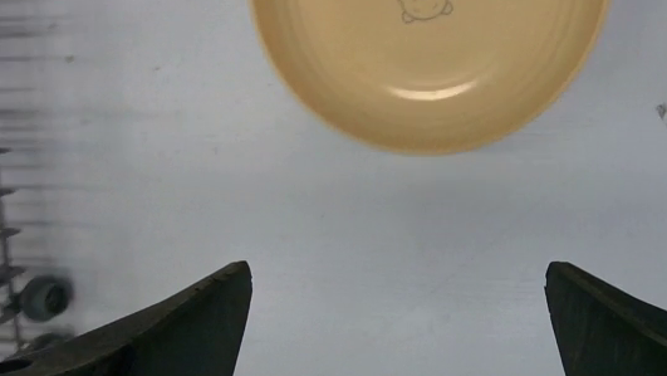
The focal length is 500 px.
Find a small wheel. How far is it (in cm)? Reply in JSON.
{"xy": [45, 298], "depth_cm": 36.9}
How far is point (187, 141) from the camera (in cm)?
36.6
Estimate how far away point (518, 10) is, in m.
0.302
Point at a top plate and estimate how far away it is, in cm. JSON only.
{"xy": [427, 19], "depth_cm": 30.8}
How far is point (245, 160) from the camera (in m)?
0.364
